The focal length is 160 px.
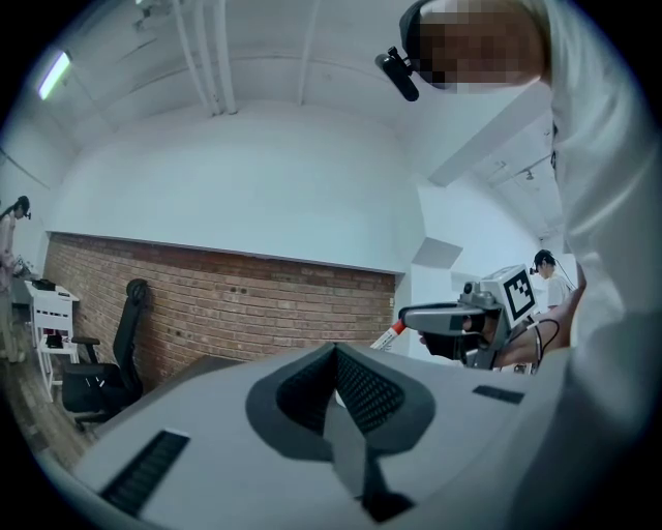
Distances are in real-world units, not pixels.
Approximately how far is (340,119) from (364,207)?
3.517ft

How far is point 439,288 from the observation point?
0.99 meters

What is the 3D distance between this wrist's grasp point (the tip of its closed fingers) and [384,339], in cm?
13.4

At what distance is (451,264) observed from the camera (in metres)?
1.03

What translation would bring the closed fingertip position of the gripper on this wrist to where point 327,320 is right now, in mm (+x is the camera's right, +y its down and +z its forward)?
(-39, 308, 873)

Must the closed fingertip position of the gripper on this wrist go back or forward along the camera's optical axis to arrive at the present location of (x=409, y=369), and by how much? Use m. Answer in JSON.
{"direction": "back", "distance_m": 0.041}

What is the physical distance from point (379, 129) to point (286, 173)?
1190 mm

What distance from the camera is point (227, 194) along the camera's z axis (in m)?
0.85

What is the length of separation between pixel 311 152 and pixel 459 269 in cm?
154.6

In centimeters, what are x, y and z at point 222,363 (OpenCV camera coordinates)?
(-63.9, 58.0, 71.5)

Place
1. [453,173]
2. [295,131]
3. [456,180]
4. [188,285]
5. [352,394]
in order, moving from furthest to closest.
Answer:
1. [456,180]
2. [295,131]
3. [453,173]
4. [188,285]
5. [352,394]

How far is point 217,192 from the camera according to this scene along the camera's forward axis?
2.758 feet

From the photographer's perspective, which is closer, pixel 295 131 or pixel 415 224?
pixel 415 224

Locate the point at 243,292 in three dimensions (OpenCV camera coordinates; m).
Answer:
(-0.556, 0.173, 0.899)

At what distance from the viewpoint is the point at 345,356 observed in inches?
3.79

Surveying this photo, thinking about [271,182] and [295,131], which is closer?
[271,182]

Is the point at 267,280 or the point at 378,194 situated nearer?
the point at 267,280

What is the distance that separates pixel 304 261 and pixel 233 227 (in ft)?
1.57

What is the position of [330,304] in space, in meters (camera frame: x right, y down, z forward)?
(-0.011, 0.262, 1.006)

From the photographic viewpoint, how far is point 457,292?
3.819 feet

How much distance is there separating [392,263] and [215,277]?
1.17 meters

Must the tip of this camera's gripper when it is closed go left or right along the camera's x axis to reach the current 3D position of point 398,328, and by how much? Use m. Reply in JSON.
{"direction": "right", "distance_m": 0.088}

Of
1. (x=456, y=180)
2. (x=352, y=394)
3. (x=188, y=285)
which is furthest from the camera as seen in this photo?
(x=456, y=180)

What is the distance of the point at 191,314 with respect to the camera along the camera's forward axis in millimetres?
790

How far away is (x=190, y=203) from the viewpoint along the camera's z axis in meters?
0.79

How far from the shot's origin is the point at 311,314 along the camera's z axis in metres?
0.97

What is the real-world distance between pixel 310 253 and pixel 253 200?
0.50 meters
